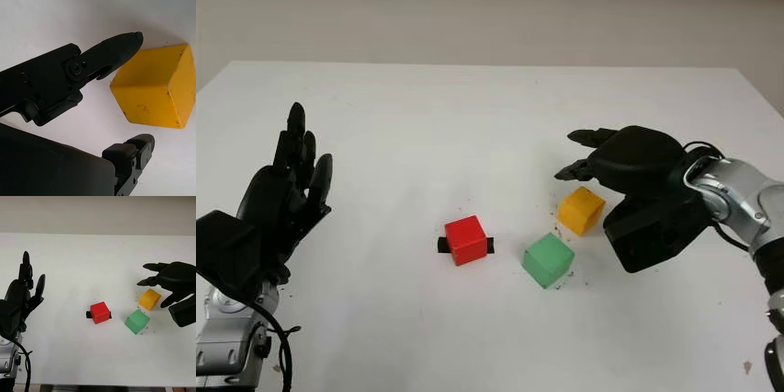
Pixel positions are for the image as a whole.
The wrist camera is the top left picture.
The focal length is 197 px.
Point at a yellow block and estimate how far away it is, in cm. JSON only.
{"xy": [156, 87], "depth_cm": 12.7}
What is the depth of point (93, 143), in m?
0.410
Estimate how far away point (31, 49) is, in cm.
25.9
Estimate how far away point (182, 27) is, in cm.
13.7
